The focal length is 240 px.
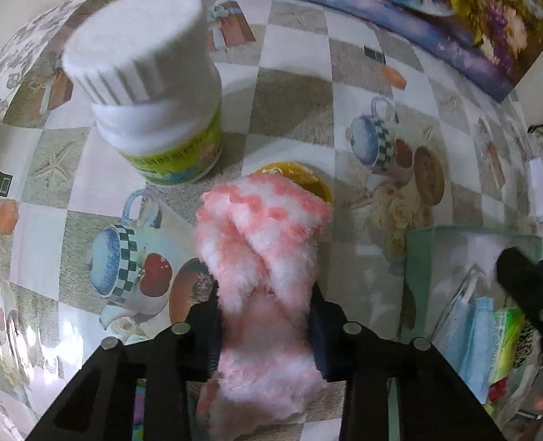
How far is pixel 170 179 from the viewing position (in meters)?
0.117

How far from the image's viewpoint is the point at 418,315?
0.125 metres

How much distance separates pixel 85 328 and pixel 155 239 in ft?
0.281

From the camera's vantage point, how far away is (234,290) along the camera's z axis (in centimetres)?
9.2

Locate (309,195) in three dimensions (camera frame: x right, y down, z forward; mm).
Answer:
(17, -11, 108)

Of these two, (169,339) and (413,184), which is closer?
(169,339)

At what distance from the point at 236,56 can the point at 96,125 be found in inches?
4.93

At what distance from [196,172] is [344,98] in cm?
13.2

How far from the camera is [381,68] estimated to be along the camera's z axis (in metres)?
0.185

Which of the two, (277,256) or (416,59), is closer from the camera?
(277,256)

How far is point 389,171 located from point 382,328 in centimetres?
11.5

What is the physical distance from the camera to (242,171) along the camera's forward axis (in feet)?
0.485

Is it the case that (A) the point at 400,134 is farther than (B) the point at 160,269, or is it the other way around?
(A) the point at 400,134

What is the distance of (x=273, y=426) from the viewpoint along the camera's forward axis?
4.78 inches

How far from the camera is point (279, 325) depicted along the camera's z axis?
0.090 metres

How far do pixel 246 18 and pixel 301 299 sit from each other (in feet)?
0.818

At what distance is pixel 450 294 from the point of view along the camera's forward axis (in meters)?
0.154

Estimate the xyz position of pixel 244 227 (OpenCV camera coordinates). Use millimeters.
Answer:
(-12, 3, 105)

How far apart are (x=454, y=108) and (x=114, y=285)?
364 millimetres

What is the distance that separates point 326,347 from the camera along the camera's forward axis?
7.3 cm

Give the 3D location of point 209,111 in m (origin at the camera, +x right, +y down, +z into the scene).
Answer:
(-0.025, -0.045, 0.088)

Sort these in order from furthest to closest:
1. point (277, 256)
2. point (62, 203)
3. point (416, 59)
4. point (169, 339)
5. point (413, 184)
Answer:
point (416, 59) → point (413, 184) → point (62, 203) → point (277, 256) → point (169, 339)

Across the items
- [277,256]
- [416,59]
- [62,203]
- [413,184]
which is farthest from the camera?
[416,59]
